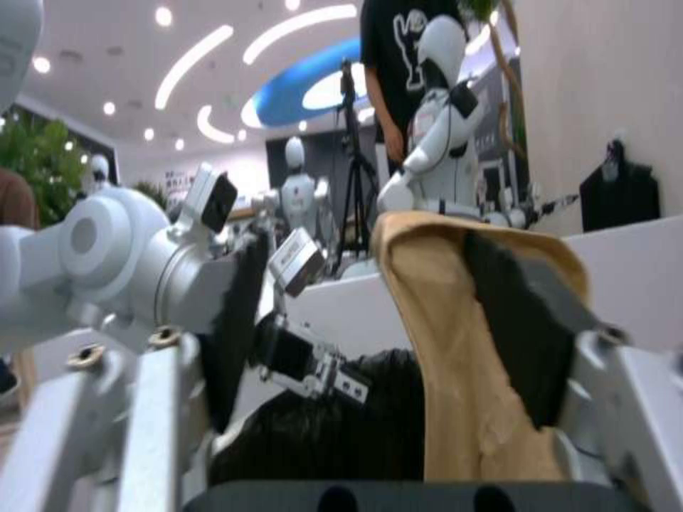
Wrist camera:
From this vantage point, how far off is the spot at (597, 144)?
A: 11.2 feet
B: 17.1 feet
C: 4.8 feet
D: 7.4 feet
C
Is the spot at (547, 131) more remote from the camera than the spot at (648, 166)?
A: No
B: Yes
B
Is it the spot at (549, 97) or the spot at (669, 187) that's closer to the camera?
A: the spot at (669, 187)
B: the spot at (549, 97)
A
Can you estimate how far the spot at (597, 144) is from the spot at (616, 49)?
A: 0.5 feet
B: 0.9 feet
B
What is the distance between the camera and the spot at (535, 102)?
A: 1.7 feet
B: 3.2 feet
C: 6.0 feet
C
